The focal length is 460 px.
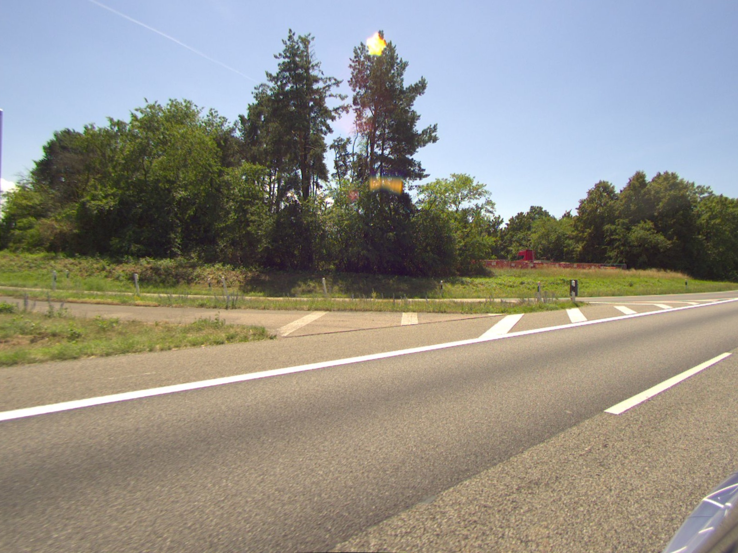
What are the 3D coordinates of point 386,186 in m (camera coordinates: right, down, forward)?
(1.25, -6.15, 32.62)

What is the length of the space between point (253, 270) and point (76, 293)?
14628 millimetres

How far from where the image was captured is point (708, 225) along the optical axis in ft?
249

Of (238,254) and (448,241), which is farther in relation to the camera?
(448,241)

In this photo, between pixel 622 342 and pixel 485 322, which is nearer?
pixel 622 342

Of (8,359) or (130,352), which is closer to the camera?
(8,359)

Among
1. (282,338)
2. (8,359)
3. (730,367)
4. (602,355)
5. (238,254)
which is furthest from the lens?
(238,254)

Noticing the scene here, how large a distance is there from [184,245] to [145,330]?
30.0 meters

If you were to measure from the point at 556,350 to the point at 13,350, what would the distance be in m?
9.60

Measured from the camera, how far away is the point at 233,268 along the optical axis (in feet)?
106

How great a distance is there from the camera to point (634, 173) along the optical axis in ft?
267

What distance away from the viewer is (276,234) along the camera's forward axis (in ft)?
107

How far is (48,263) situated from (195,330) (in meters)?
32.0

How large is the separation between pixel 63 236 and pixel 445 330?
139ft

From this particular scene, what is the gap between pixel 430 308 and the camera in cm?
1644

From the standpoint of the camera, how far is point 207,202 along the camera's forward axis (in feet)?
117

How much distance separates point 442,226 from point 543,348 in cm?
3019

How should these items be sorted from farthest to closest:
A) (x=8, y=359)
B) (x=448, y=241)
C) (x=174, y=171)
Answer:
(x=174, y=171)
(x=448, y=241)
(x=8, y=359)

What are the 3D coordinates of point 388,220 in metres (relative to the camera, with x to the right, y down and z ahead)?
(1.44, -4.07, 34.74)

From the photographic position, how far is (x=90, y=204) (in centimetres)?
3591

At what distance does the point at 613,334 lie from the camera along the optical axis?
35.4 feet

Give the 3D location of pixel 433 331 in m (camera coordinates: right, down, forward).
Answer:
(1.53, 1.26, 11.07)

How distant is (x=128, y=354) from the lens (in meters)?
7.62
